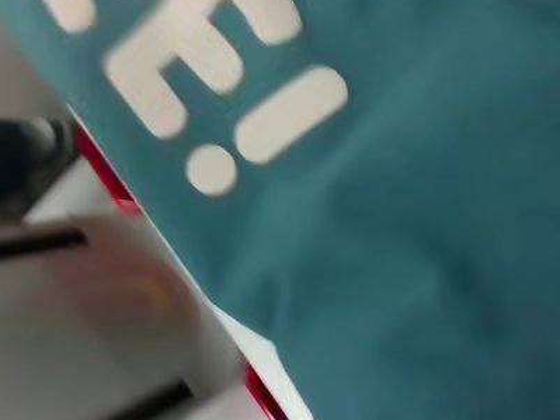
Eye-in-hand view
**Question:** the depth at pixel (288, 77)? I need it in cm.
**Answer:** 21.6 centimetres

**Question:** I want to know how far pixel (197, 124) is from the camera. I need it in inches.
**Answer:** 8.9 inches

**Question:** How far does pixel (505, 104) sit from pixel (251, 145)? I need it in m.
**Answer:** 0.065 metres

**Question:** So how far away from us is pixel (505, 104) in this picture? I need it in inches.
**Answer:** 7.7 inches

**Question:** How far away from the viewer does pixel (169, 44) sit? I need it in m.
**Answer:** 0.228 metres

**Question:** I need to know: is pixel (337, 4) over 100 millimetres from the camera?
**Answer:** yes

